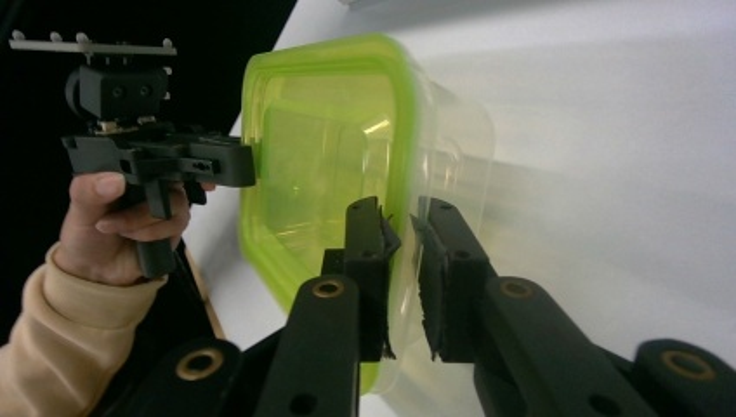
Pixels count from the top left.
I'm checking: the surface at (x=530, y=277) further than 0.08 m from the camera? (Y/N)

Y.

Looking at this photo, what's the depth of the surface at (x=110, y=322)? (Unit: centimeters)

30.7 cm or so.

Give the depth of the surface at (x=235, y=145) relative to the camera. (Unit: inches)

Its depth is about 8.4 in.

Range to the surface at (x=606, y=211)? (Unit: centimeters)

I'd say 12.4 cm.

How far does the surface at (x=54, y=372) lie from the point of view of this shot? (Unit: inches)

Close to 11.8 in.

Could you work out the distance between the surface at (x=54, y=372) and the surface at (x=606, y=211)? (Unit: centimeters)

Approximately 39.7 cm.

